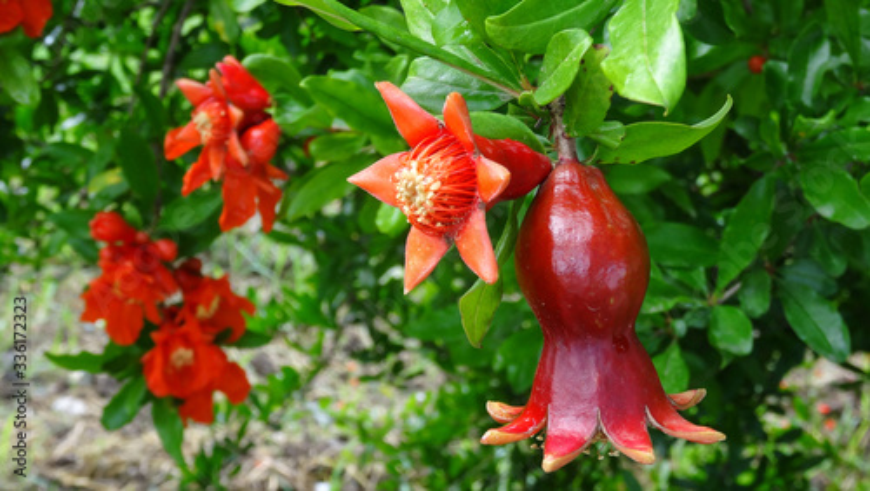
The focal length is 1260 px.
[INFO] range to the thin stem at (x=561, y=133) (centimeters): 26.6
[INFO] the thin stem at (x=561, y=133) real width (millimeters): 3
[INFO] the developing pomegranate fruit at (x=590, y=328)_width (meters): 0.034
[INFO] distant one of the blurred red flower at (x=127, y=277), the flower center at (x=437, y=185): blurred red flower
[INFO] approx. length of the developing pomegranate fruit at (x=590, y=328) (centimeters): 5.6
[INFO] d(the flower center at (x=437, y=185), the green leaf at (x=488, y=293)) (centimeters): 3.0
